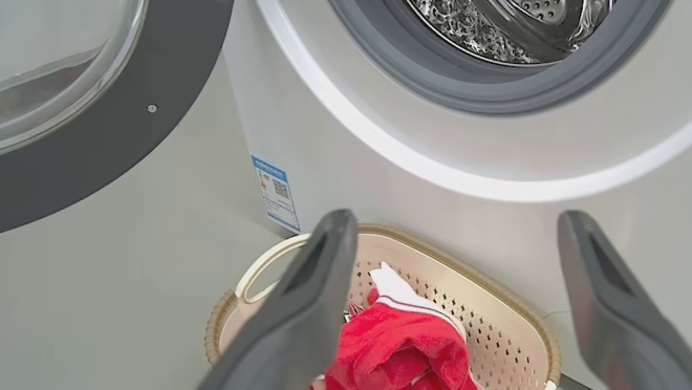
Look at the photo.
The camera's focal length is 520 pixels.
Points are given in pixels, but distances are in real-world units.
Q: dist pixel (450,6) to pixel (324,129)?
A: approx. 293mm
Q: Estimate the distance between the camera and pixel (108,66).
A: approx. 447mm
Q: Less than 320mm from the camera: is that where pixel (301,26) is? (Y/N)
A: N
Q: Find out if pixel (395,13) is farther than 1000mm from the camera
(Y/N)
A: N
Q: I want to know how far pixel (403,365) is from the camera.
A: approx. 432mm
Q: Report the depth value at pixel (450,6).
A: approx. 708mm
